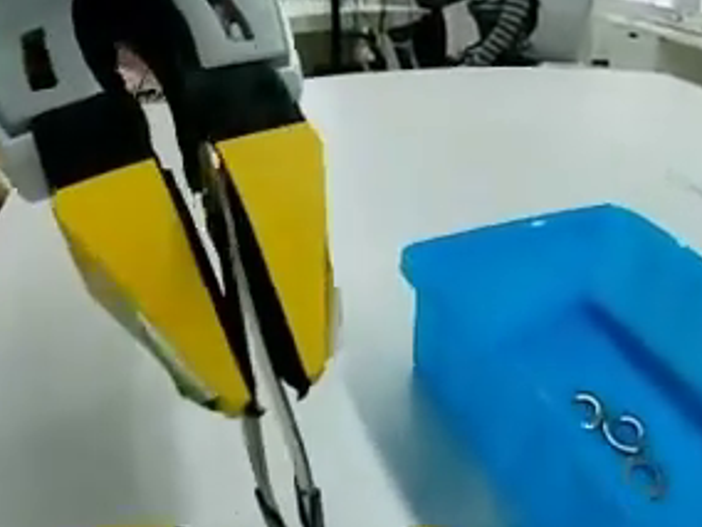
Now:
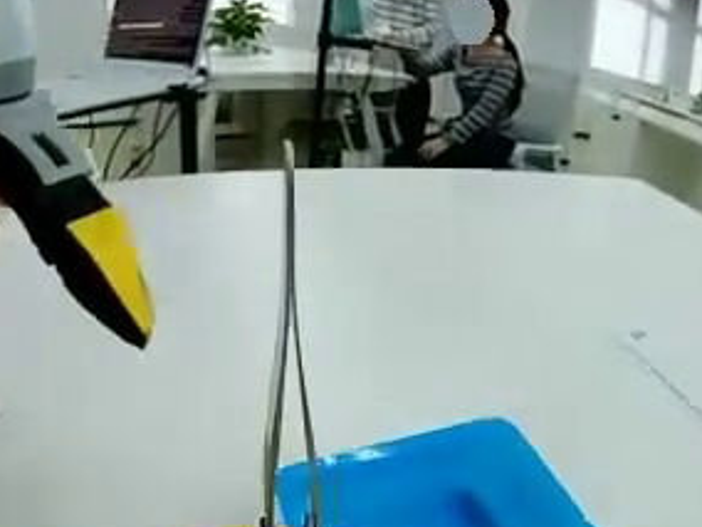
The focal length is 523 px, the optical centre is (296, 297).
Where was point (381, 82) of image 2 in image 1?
[396, 18]
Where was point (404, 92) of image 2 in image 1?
[419, 25]
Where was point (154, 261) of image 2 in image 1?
hidden
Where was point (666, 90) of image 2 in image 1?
[678, 11]
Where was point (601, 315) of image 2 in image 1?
[667, 167]
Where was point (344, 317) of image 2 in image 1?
[416, 172]
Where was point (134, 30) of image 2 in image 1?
out of view
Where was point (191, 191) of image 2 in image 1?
hidden
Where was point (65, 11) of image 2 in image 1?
out of view
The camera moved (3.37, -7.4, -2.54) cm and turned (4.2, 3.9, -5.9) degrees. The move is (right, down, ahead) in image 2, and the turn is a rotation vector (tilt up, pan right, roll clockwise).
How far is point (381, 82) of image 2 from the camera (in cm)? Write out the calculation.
Match in image 1: (396, 18)
Lens distortion: too large to triangulate
Estimated depth ~ 212.9 cm
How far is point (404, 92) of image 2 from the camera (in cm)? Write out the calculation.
Match in image 1: (419, 25)
Lens distortion: too large to triangulate
Estimated depth ~ 230.7 cm
